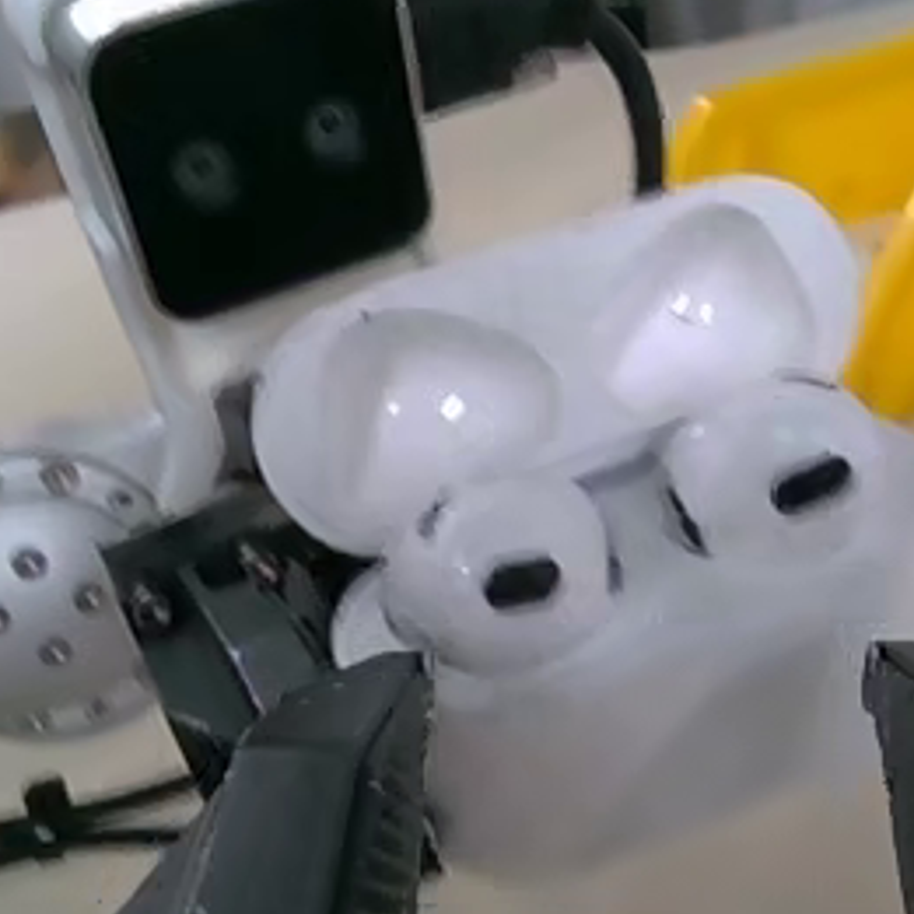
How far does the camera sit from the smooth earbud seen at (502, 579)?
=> Around 12.1 cm
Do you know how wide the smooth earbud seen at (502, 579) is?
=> Around 2.1 cm
